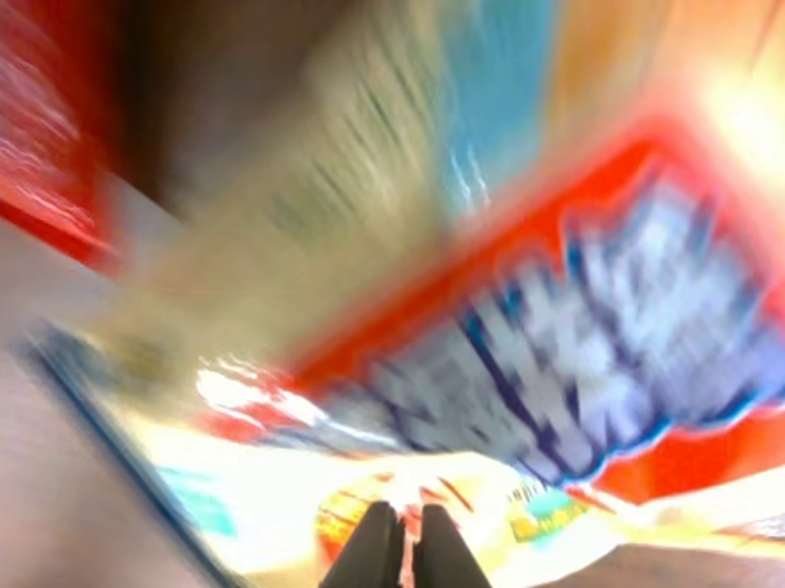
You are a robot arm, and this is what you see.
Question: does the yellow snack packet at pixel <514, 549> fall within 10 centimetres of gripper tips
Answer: Yes

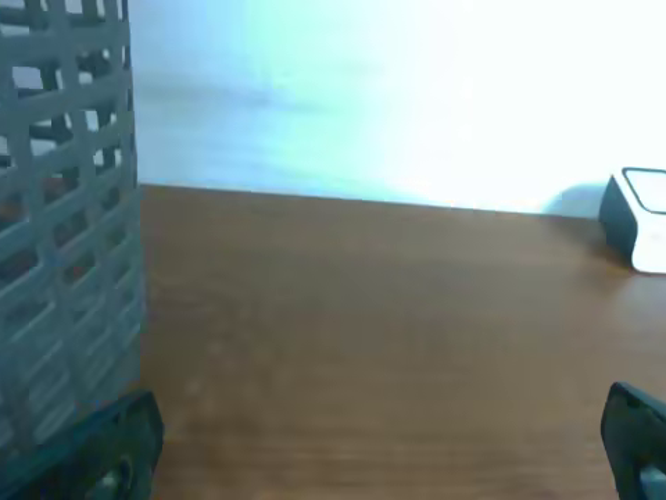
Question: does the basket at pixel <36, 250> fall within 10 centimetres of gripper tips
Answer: No

